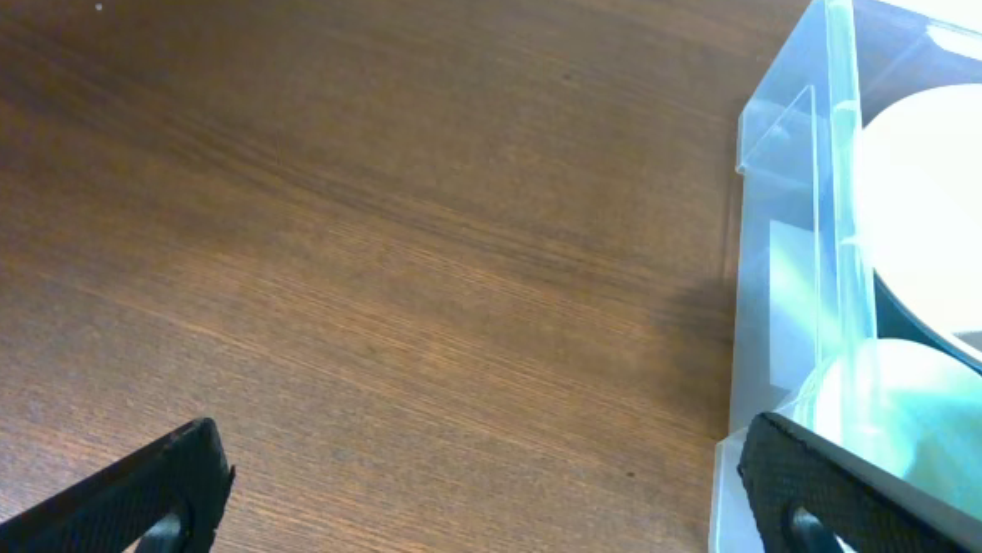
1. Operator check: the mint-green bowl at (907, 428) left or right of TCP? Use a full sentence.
In the photo, the mint-green bowl at (907, 428) is found to the right of the gripper.
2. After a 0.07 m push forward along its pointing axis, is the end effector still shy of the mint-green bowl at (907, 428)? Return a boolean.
true
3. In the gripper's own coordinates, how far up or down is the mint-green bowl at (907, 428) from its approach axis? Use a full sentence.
For the arm to point straight at the mint-green bowl at (907, 428), its up/down shift in the gripper frame is 0.157 m down.
